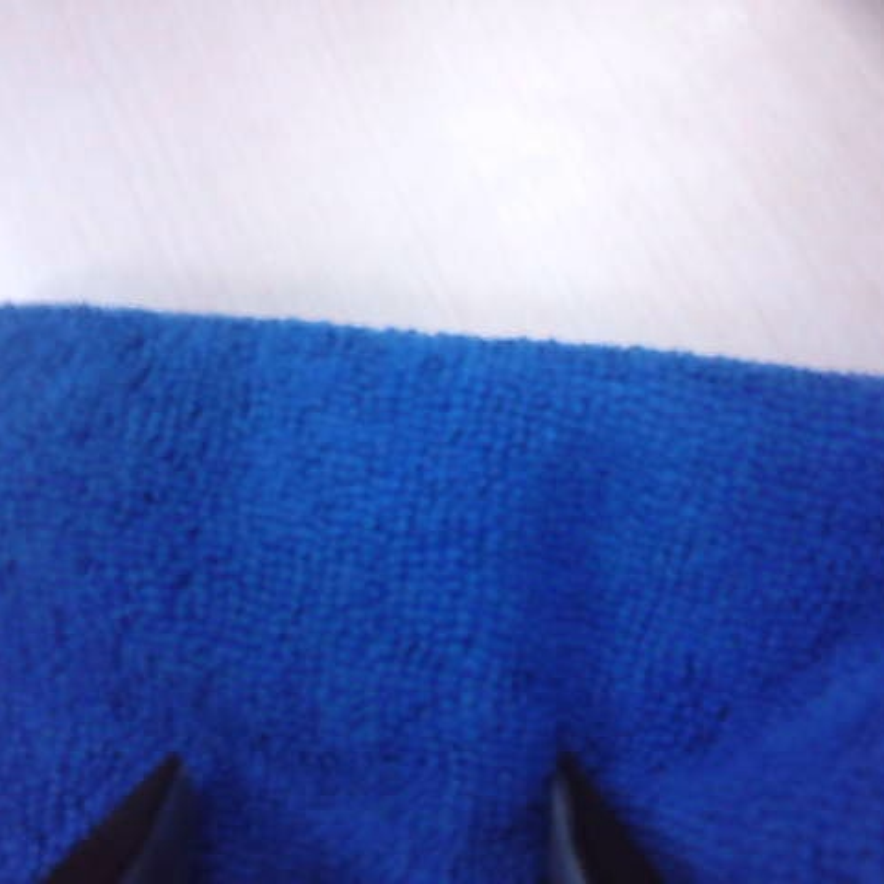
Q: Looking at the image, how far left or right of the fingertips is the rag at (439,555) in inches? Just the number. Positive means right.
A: 0.3
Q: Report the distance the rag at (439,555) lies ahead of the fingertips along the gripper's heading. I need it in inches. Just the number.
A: 0.7
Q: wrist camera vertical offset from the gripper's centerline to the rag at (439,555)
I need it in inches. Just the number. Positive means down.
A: -0.7
